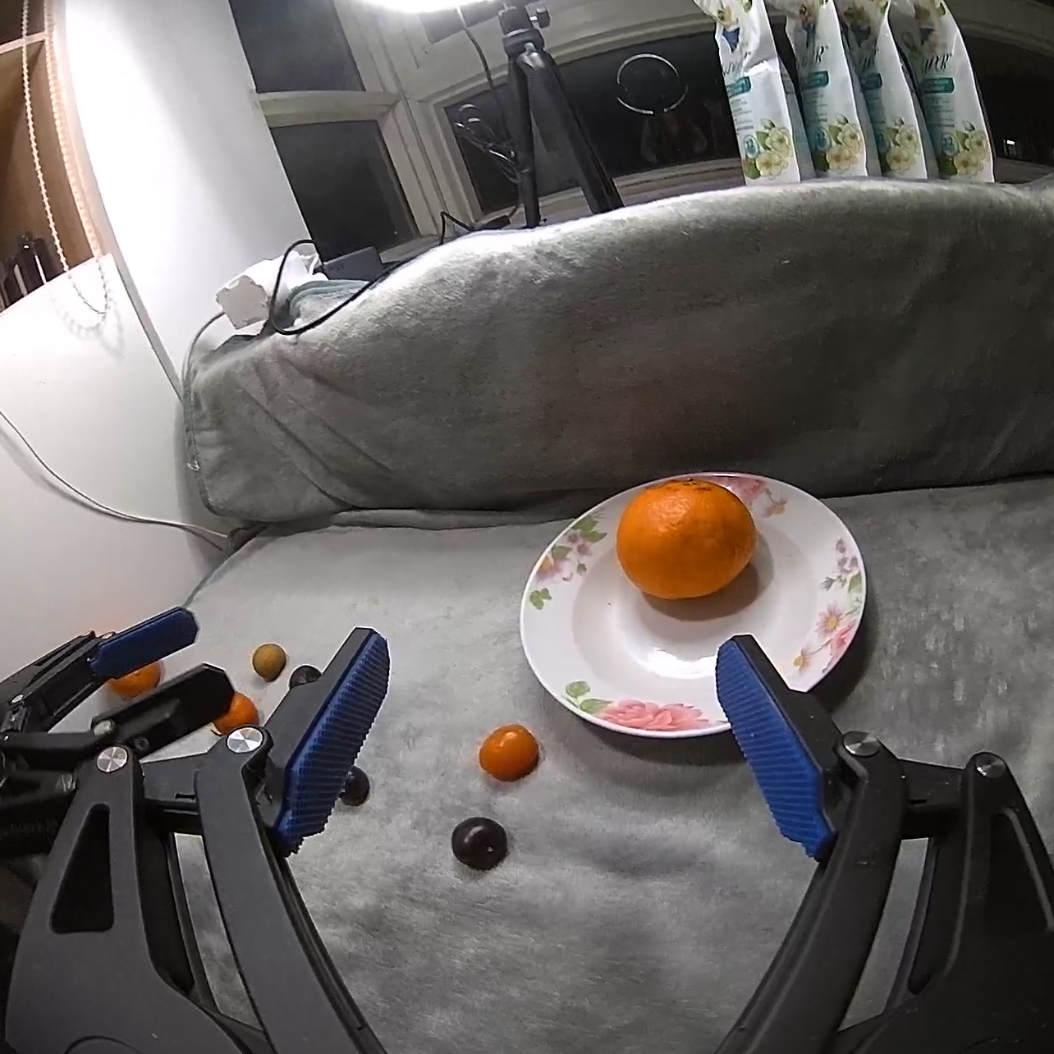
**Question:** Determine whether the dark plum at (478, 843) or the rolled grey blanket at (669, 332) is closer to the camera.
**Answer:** The dark plum

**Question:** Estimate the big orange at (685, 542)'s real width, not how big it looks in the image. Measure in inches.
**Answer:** 2.9 in

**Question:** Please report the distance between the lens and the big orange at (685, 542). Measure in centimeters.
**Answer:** 23.3 cm

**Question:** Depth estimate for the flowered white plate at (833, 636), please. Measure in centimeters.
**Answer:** 19.4 cm

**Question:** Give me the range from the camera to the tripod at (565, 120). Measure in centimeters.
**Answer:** 30.0 cm

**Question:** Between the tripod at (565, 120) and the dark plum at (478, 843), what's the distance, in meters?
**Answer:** 0.451 m

